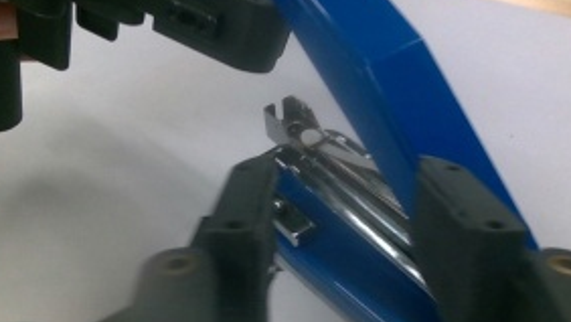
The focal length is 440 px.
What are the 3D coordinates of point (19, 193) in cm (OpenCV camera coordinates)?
(-12.8, 1.6, 21.7)

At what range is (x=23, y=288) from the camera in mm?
172

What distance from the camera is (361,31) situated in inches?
4.42

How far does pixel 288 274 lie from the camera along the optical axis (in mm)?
163

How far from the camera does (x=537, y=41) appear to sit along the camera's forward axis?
270mm

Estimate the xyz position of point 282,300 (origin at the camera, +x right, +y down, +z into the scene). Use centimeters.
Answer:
(-0.1, 4.9, 15.4)

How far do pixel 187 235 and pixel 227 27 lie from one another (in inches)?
3.51

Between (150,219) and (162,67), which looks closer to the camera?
(150,219)

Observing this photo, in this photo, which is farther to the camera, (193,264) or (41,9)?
(41,9)

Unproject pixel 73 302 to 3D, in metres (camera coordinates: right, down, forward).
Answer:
(-0.077, 0.052, 0.164)

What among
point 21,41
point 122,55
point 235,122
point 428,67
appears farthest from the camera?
point 122,55

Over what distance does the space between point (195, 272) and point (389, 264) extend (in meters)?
0.09

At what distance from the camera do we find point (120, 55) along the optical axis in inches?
12.73

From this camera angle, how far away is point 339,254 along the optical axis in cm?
15.1

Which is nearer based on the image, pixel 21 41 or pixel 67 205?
pixel 21 41

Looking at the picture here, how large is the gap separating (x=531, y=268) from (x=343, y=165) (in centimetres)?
10.3

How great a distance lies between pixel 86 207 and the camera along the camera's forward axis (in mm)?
204

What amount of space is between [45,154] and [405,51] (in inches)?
8.02

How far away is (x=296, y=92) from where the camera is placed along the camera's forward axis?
25.9 centimetres

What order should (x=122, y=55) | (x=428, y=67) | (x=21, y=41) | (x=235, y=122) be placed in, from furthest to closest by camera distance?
1. (x=122, y=55)
2. (x=235, y=122)
3. (x=21, y=41)
4. (x=428, y=67)

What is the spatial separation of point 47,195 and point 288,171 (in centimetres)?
12.3

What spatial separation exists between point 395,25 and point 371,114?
2.5 cm

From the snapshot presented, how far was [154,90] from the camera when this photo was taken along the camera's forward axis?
0.28 metres
